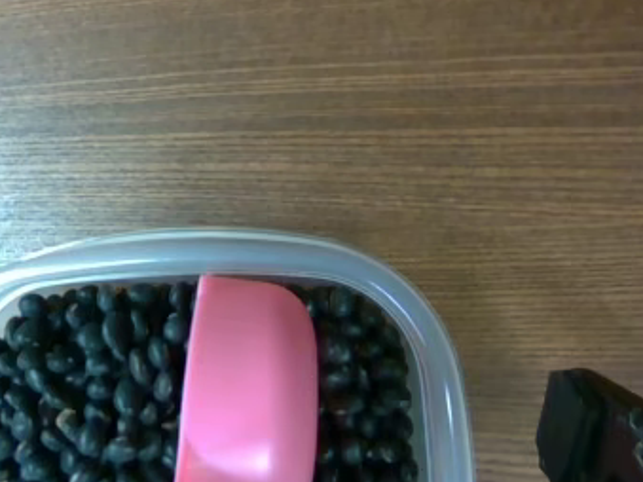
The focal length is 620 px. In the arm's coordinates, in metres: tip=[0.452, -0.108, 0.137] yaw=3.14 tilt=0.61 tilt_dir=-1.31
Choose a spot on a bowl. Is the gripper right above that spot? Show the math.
Bowl: pixel (164, 255)
Going straight down, the gripper lands at: (310, 342)
Offset right in the image ≈ -0.043 m
Offset up in the image ≈ 0.024 m
Image right, in the arm's axes = (cos(yaw), sin(yaw)) = (cos(3.14), sin(3.14)) = (-1.000, 0.002)
Image up, in the arm's axes = (-sin(yaw), cos(yaw)) = (-0.002, -1.000)
Move = offset right · image right + offset up · image up = -0.043 · (-1.000, 0.002) + 0.024 · (-0.002, -1.000) = (0.043, -0.024) m
Target = tip + move = (0.452, -0.108) + (0.043, -0.024) = (0.495, -0.132) m
Length of the move = √(0.043² + (-0.024)²) = 0.049 m
Lined up (within 0.02 m)? 0.049 ≥ 0.02, so no
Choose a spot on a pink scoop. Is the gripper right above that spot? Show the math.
Pink scoop: pixel (249, 422)
Going straight down, the gripper lands at: (310, 342)
Offset right in the image ≈ -0.014 m
Offset up in the image ≈ -0.018 m
Image right, in the arm's axes = (cos(yaw), sin(yaw)) = (cos(3.14), sin(3.14)) = (-1.000, 0.002)
Image up, in the arm's axes = (-sin(yaw), cos(yaw)) = (-0.002, -1.000)
Move = offset right · image right + offset up · image up = -0.014 · (-1.000, 0.002) + (-0.018) · (-0.002, -1.000) = (0.014, 0.018) m
Target = tip + move = (0.452, -0.108) + (0.014, 0.018) = (0.466, -0.090) m
Length of the move = √(0.014² + 0.018²) = 0.023 m
Lined up (within 0.02 m)? 0.023 ≥ 0.02, so no
